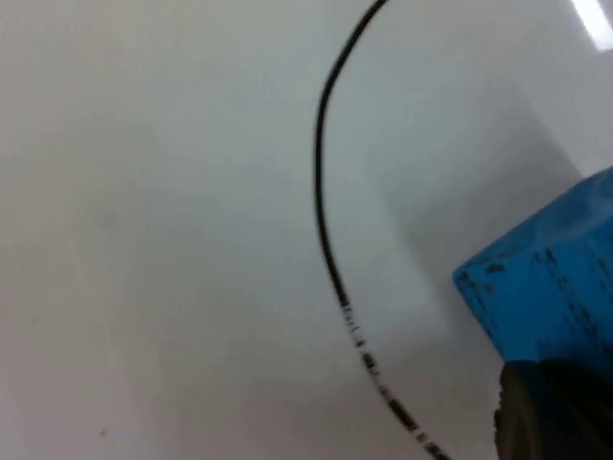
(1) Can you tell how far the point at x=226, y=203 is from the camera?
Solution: 140 millimetres
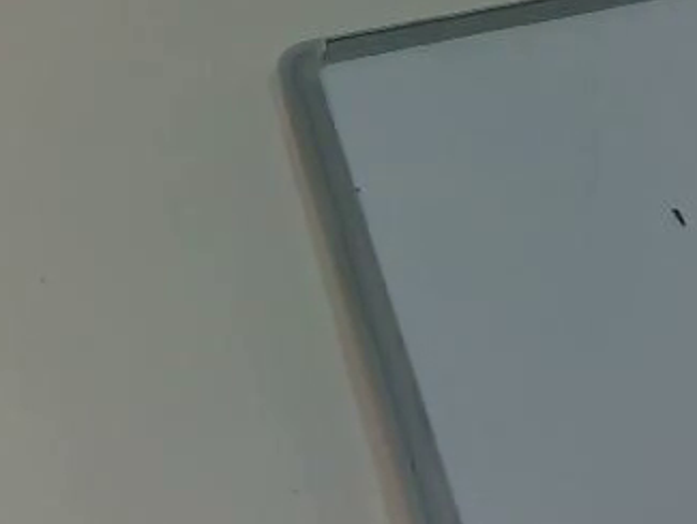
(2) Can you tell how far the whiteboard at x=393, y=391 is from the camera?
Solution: 474 millimetres
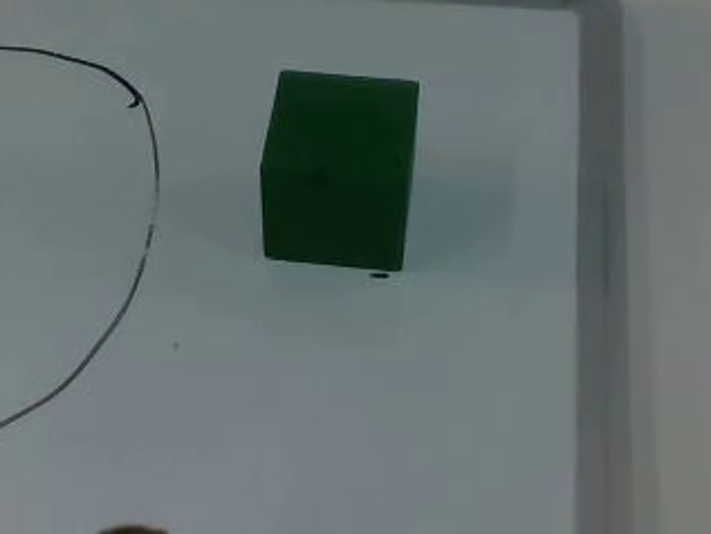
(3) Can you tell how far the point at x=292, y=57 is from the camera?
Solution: 566 millimetres
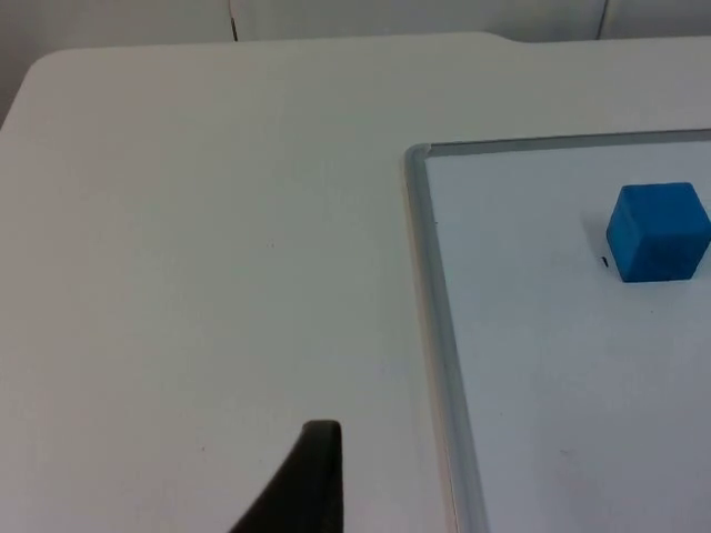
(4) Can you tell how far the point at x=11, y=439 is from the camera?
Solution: 429 millimetres
